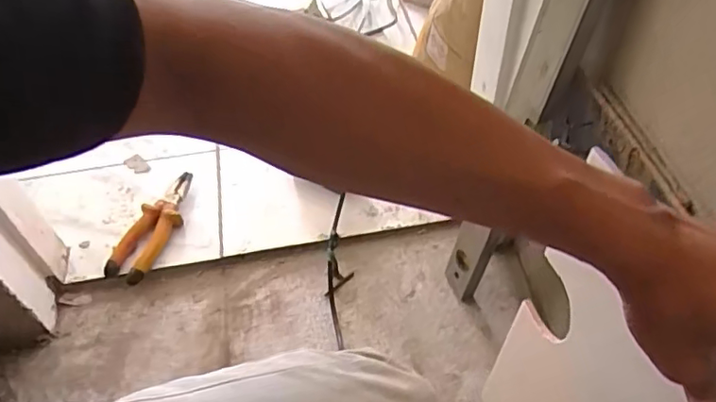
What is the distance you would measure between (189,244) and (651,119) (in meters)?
0.639

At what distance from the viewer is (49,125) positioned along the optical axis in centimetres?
22.0

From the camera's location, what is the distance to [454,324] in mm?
771

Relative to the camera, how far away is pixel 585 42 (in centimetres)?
49.1

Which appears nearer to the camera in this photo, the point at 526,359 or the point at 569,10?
the point at 569,10

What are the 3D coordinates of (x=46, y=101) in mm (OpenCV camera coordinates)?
(-116, -37, 216)

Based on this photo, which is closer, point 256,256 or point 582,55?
point 582,55

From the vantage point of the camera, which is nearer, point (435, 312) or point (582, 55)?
point (582, 55)

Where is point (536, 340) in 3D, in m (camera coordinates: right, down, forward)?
(0.166, 0.130, 0.540)

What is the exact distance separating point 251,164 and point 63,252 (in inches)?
11.62

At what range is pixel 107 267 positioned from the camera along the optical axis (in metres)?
0.821

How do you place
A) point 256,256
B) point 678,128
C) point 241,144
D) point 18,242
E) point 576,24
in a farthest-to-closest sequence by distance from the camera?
point 256,256 > point 18,242 > point 576,24 > point 678,128 > point 241,144

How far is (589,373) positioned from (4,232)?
675 millimetres

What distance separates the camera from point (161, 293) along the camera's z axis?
0.813 metres

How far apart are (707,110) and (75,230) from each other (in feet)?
2.677

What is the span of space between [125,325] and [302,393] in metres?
0.439

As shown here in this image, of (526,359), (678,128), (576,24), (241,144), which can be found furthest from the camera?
(526,359)

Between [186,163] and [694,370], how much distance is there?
2.665ft

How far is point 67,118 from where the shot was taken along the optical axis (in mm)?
224

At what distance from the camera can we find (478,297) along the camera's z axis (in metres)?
0.799

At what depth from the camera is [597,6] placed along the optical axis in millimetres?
471

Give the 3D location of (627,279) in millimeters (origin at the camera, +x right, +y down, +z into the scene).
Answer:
(137, 40, 294)

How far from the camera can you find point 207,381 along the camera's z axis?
1.538 feet
